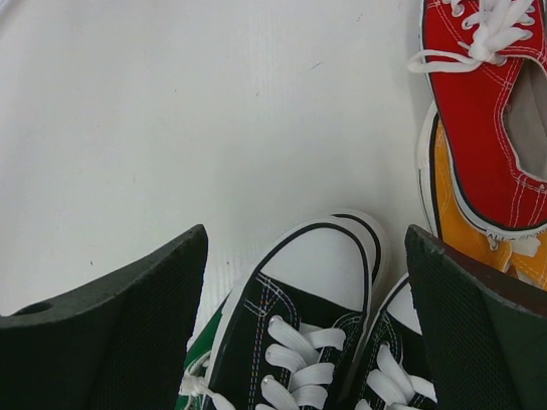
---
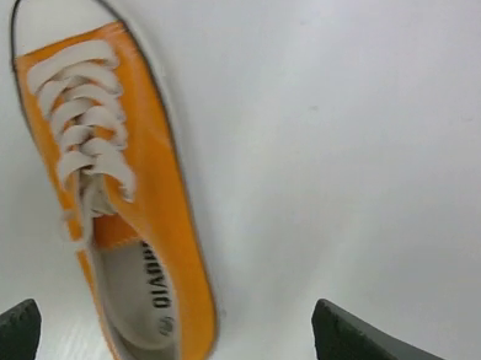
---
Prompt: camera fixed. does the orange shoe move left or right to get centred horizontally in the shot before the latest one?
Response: Left.

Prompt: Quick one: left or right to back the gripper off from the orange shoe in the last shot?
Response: Right.

